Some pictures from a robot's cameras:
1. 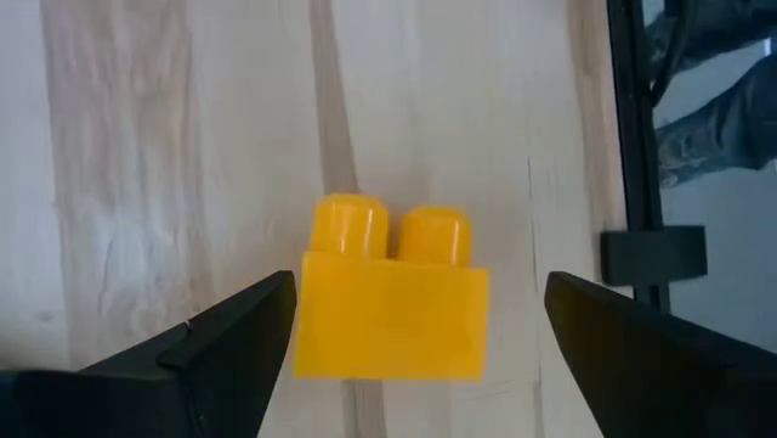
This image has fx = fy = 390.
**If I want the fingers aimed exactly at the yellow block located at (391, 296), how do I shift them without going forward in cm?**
left: 1.0cm; down: 0.8cm

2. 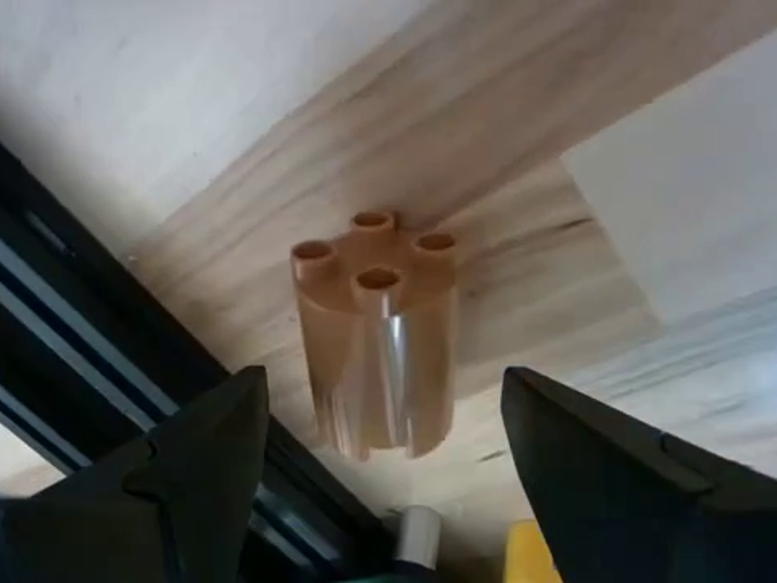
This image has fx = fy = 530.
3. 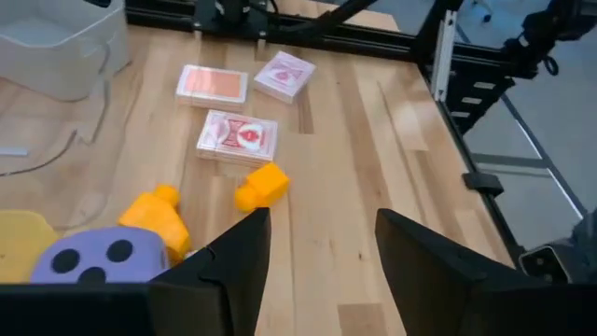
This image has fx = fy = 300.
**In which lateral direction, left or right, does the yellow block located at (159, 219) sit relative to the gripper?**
left

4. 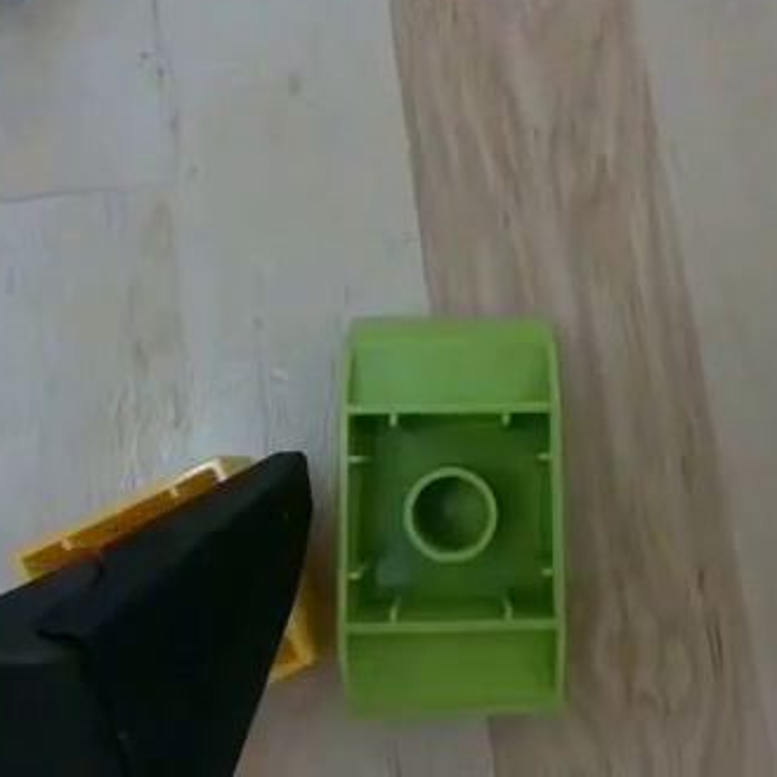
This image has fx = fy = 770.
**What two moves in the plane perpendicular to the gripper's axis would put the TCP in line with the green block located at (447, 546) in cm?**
left: 1.8cm; down: 0.8cm

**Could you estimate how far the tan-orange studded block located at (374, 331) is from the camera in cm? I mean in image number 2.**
9.2cm

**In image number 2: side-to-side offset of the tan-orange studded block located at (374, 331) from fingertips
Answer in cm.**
left: 0.5cm

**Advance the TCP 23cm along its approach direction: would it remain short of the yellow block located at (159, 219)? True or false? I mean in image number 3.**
false

